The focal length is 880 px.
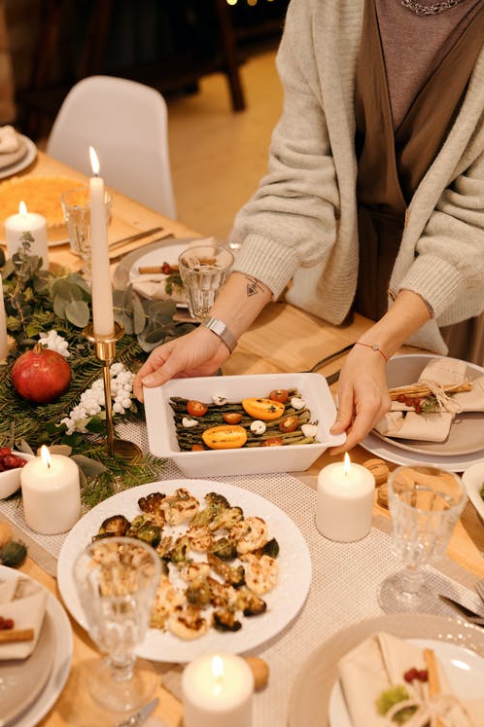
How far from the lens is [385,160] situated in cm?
164

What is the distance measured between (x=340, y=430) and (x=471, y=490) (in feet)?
0.68

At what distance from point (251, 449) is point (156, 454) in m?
0.13

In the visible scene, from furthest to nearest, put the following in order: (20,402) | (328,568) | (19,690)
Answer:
(20,402), (328,568), (19,690)

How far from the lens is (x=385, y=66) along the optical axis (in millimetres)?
1547

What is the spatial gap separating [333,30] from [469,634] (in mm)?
1050

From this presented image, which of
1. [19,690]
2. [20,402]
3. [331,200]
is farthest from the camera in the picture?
[331,200]

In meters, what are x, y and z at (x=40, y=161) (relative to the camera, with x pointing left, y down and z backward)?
(0.55, -0.55, -2.41)

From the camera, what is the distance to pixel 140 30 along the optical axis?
5.09 metres

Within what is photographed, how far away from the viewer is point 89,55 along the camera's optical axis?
460 cm

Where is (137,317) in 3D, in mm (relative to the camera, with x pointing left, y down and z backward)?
(186, -81, -1564)

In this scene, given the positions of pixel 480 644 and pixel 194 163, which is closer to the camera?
pixel 480 644

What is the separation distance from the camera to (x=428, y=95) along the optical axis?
1.52 m

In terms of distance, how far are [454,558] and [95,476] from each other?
51 centimetres

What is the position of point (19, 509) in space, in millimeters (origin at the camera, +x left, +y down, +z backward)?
(309, 203, -1223)

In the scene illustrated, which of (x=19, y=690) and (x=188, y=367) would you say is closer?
(x=19, y=690)

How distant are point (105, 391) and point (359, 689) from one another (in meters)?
0.55

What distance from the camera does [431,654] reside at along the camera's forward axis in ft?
3.10

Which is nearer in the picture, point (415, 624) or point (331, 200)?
point (415, 624)

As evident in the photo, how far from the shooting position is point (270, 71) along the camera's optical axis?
595 centimetres

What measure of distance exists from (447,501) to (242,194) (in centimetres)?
369

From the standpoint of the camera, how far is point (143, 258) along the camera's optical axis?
185cm

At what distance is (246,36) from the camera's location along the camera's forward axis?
5646 millimetres
